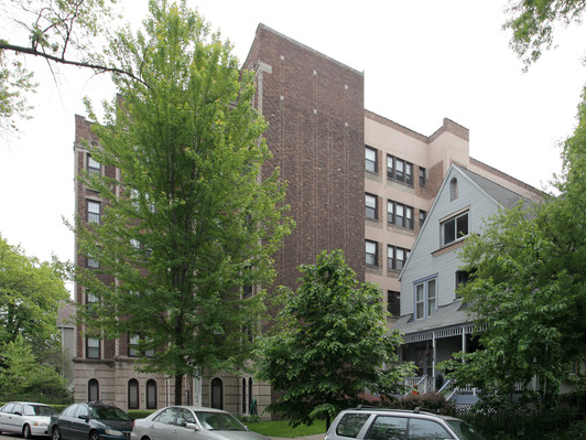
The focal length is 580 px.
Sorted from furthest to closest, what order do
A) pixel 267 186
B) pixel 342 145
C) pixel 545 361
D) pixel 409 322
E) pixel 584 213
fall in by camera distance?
pixel 342 145, pixel 409 322, pixel 267 186, pixel 584 213, pixel 545 361

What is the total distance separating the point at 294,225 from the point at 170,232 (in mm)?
4738

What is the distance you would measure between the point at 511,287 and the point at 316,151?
21.6 meters

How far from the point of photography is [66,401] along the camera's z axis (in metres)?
40.2

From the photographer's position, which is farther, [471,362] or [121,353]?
[121,353]

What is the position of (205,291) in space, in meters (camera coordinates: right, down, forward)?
(-2.53, 2.07, 16.81)

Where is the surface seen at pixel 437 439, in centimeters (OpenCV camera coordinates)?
(240, 363, 946)

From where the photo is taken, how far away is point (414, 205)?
41262mm

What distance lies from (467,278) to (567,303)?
33.4 ft

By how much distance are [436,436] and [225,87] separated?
11.8 m

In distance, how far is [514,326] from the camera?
42.1 feet

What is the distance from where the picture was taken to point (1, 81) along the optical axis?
11833 millimetres

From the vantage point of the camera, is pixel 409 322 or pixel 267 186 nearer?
pixel 267 186

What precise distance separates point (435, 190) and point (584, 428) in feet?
98.1

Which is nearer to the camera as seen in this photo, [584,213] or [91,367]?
[584,213]

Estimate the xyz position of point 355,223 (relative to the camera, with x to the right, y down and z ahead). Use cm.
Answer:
(394, 21, 3637)

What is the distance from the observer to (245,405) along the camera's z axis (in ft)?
99.7

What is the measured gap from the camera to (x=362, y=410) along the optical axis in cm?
1079

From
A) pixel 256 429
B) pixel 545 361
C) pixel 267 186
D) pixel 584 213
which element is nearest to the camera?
pixel 545 361

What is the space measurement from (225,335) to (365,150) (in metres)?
23.6

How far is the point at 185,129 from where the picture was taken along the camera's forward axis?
16649 mm

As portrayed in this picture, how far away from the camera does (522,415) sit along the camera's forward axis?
46.4 ft

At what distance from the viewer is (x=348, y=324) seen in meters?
13.1
